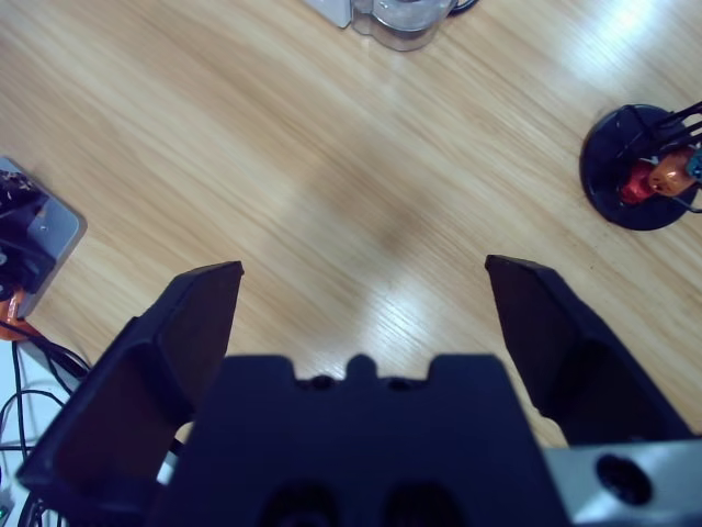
- Does the gap between the lens and the point at (x=97, y=129) exceed 17 inches?
- nope
- How far back from the lens is the point at (x=570, y=75)? No need to be exact. Don't use digits.
- eleven inches
- The point at (x=415, y=244) is how far from the point at (x=162, y=64)? No need to be exact. Don't use digits.
- eleven inches
- Using depth, how far is the point at (x=474, y=225) from the point at (x=624, y=139)? No need to be exact. Don't use digits.
- six inches
- Kindly provide the distance between the point at (x=570, y=75) and the point at (x=97, y=129). No need to be exact. Don't use digits.
- seventeen inches
